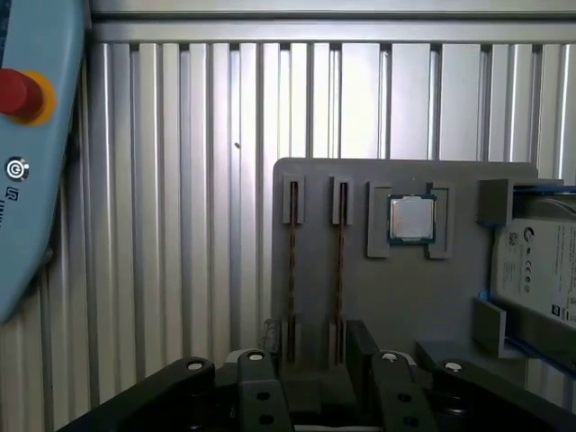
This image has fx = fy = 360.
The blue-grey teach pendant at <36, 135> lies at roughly 24.3 cm from the camera.
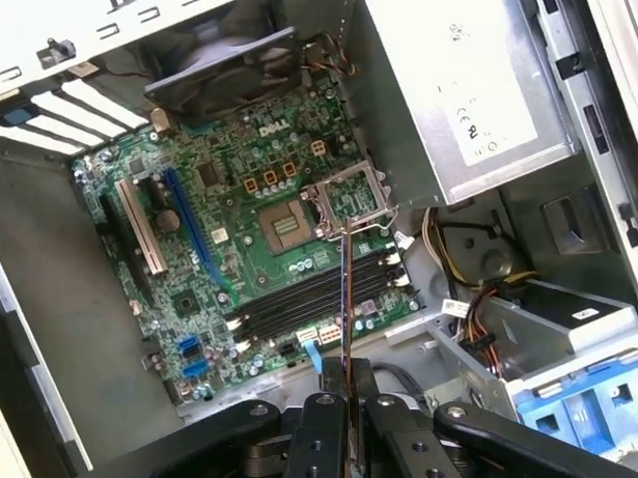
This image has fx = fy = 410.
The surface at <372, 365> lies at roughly 38.3 cm from the camera.
